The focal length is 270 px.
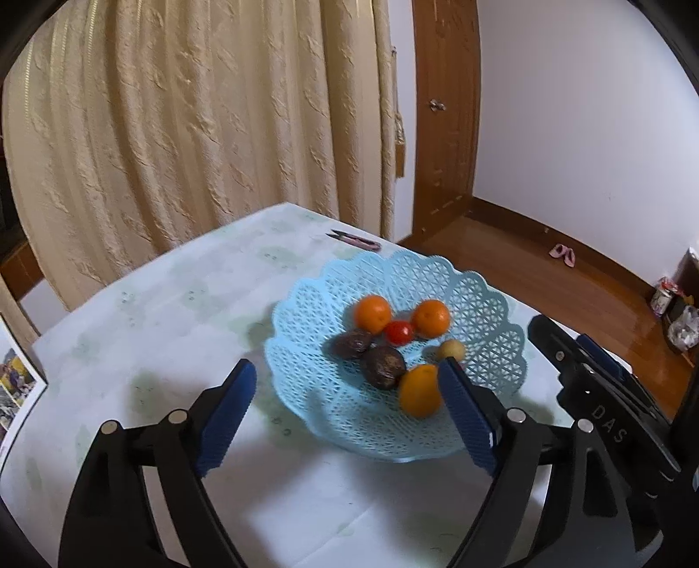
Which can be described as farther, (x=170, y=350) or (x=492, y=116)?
(x=492, y=116)

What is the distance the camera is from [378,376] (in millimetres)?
203

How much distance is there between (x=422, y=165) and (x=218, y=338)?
1.500 meters

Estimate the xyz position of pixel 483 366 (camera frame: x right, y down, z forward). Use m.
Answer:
(0.121, 0.070, 0.209)

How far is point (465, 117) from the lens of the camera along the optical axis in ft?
5.109

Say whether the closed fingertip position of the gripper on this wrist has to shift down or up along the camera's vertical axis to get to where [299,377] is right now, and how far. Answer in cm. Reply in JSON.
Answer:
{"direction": "down", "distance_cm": 3.5}

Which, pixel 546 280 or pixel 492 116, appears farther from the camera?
pixel 492 116

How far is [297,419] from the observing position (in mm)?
205

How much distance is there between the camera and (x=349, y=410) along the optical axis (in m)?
0.204

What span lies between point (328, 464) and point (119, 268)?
606mm

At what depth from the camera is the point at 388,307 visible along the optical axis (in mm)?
259

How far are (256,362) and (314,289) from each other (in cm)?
9.5

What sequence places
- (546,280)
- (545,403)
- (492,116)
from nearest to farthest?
1. (545,403)
2. (546,280)
3. (492,116)

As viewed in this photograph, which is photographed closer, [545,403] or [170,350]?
[545,403]

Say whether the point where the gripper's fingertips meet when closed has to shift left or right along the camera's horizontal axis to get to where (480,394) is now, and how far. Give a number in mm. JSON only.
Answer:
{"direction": "right", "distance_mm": 47}

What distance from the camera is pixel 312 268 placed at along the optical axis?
1.220ft

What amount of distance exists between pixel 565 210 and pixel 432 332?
225.8 centimetres

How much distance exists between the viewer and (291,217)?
508mm

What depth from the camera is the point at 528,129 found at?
4.874ft

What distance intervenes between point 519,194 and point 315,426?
2.409m

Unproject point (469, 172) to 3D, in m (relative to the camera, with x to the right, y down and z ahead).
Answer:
(1.043, -0.980, 1.968)

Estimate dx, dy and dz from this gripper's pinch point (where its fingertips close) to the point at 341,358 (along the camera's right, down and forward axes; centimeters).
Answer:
(-0.5, 2.9, 10.6)

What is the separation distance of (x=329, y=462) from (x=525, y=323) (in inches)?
10.20

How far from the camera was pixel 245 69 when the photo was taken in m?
0.514

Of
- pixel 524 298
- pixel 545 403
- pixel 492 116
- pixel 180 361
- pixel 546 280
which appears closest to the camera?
pixel 545 403

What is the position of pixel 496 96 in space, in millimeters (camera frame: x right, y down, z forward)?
(1216, -1552, 1513)

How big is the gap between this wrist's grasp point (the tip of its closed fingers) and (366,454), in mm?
60
